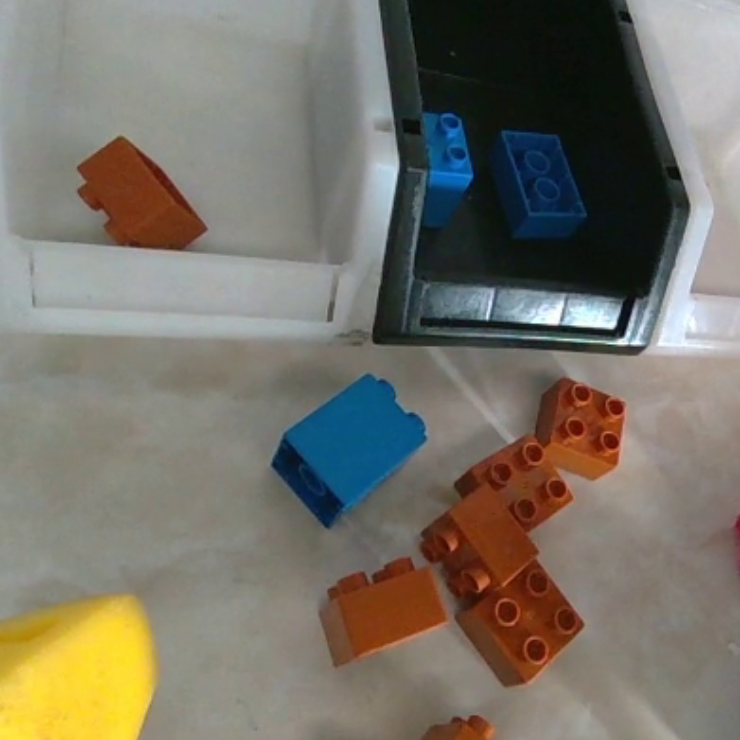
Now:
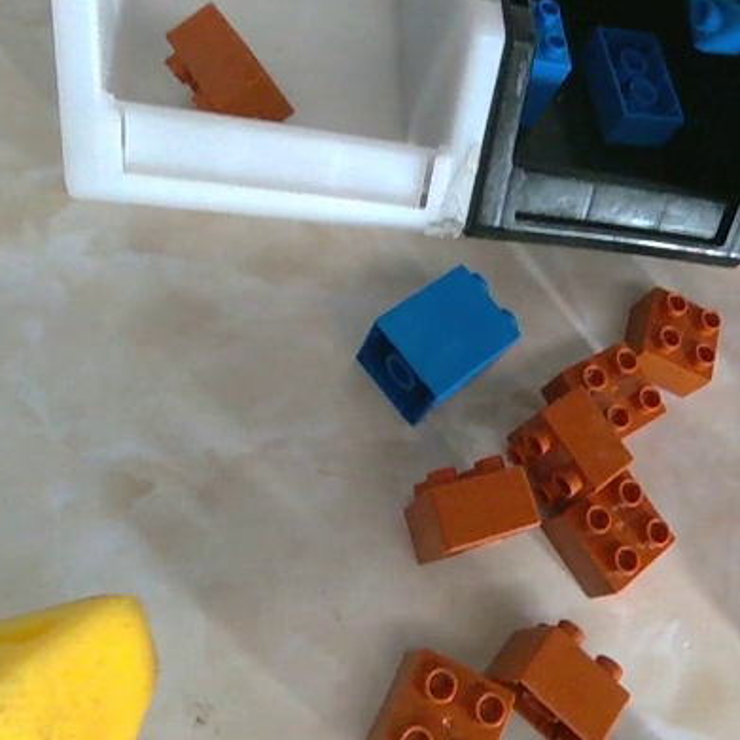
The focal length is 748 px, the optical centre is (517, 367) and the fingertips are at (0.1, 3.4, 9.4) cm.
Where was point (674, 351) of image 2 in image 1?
[580, 440]
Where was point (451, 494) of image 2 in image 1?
[360, 599]
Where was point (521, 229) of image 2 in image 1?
[427, 334]
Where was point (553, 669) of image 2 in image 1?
out of view
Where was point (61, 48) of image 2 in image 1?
out of view
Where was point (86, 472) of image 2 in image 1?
out of view
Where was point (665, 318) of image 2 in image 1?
[570, 409]
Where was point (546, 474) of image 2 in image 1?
[456, 569]
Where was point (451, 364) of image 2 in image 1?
[359, 472]
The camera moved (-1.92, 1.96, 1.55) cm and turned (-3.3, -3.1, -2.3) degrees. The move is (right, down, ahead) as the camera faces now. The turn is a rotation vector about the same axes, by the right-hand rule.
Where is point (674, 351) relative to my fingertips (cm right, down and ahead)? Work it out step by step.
Same point in image 1: (580, 440)
Lens distortion: small
Without the rotation = (580, 440) rotated by (3.3, 3.1, 2.3) degrees = (619, 400)
Shift in x = 619 - 674 = -55 px
Pixels from centre = 619 - 517 = 102 px
Depth = (focal length × move right - pixels from centre × move ahead) / shift = (748 × (-1.92) - 102 × 1.55) / (-55) = (-1436.16 - 158.1) / (-55) = -1594.26 / (-55) = 29.0 cm
Right of the camera = (x - centre x) × depth / focal length = (674 - 517) × 29.0 / 748 = 6.1 cm
Down from the camera = (y - centre y) × depth / focal length = (351 - 367) × 29.0 / 748 = -0.6 cm
From the fingertips = (right, down, depth) - fingertips = (6.1, -0.6, 29.0) - (0.1, 3.4, 9.4) = (6.0, -4.0, 19.6) cm
If I closed now, would that point be between the fingertips? no
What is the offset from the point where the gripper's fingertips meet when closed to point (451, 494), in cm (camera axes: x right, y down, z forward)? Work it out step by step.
Same point in image 1: (360, 599)
Lens distortion: small
Without the rotation = (360, 599) rotated by (3.3, 3.1, 2.3) degrees = (396, 545)
Shift in x = 396 - 451 = -55 px
Pixels from centre = 396 - 517 = -121 px
Depth = (focal length × move right - pixels from centre × move ahead) / shift = (748 × (-1.92) - (-121) × 1.55) / (-55) = (-1436.16 - (-187.55)) / (-55) = -1248.61 / (-55) = 22.7 cm
Right of the camera = (x - centre x) × depth / focal length = (451 - 517) × 22.7 / 748 = -2.0 cm
Down from the camera = (y - centre y) × depth / focal length = (494 - 367) × 22.7 / 748 = 3.9 cm
From the fingertips = (right, down, depth) - fingertips = (-2.0, 3.9, 22.7) - (0.1, 3.4, 9.4) = (-2.1, 0.5, 13.3) cm
If I closed now, would that point be between the fingertips? no
